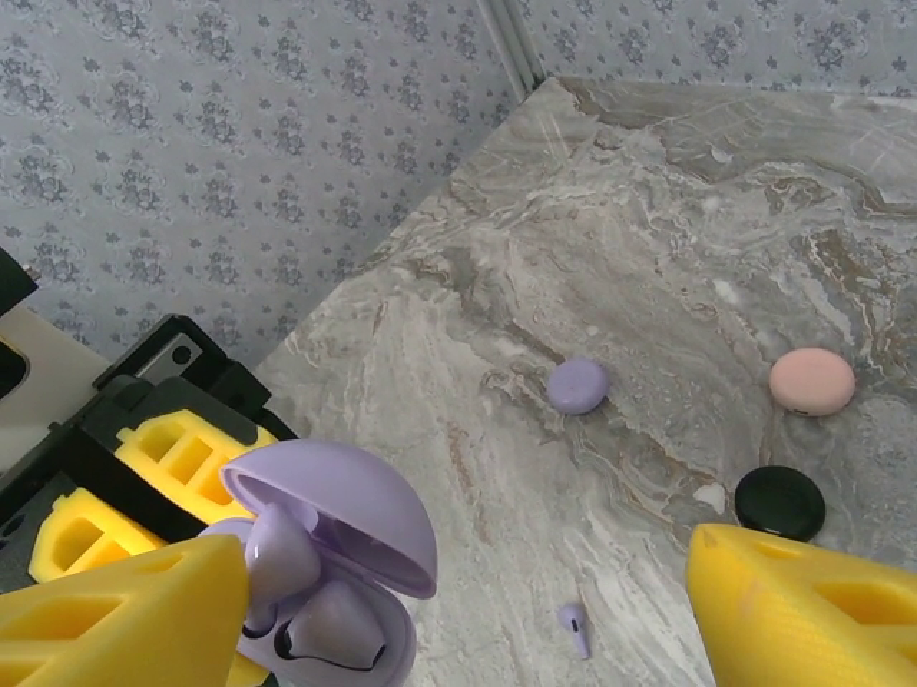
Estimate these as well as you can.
Q: State the distance between the gripper fingertips and the small rounded earbud located at (570, 616).
A: Something like 30.7 cm.
Q: How far left or right should I steer the arm to line up with the lavender earbud located at (281, 557)?
A: Looks like 3.2 cm left.
Q: From the camera, how far is the lavender earbud located at (281, 557)?
A: Roughly 9.6 cm from the viewpoint.
